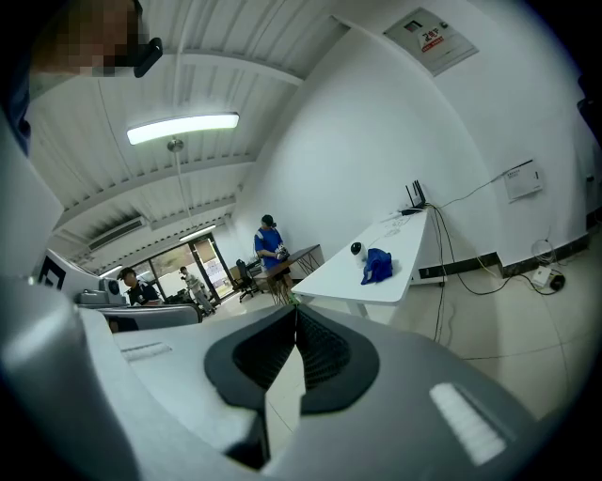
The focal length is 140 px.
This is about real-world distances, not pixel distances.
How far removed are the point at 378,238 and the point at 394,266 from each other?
442mm

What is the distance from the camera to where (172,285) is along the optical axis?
3254 millimetres

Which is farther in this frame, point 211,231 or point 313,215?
point 211,231

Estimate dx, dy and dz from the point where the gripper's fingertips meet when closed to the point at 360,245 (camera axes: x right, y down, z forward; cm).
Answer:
(26.4, -1.4, 46.8)

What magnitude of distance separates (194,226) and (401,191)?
16.262ft

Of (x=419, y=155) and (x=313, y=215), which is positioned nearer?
(x=419, y=155)

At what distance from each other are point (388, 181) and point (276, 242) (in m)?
1.61

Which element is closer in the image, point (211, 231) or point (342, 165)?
point (342, 165)

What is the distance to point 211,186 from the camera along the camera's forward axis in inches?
102.85

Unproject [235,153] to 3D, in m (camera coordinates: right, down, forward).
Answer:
(-1.115, -1.439, 2.142)

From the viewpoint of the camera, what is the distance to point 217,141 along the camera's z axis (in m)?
1.68

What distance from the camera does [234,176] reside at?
2.73m

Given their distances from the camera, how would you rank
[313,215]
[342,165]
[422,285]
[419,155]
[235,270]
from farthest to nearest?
[235,270]
[313,215]
[342,165]
[422,285]
[419,155]

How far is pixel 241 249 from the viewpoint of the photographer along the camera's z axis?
4.40 meters

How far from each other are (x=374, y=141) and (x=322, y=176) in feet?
2.27

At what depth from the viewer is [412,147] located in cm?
84.8

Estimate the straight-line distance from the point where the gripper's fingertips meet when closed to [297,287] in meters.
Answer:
0.66

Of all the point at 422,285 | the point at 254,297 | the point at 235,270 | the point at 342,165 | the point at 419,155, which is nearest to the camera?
the point at 419,155

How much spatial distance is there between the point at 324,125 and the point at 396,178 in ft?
3.05

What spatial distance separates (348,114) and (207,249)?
4.75m

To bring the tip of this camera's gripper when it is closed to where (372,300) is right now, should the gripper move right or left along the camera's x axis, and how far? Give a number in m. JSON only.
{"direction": "right", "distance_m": 0.202}

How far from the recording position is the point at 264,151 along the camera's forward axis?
210.9 cm

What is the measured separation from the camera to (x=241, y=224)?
12.798 ft

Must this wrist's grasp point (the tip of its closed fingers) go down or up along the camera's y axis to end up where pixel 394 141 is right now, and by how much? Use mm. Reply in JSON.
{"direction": "up", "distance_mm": 850}

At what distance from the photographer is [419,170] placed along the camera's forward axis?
885 millimetres

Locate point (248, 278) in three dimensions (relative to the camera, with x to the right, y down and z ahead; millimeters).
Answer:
(-1365, 1124, 3591)

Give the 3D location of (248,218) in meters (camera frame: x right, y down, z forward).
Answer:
(-1.256, -0.444, 3.363)
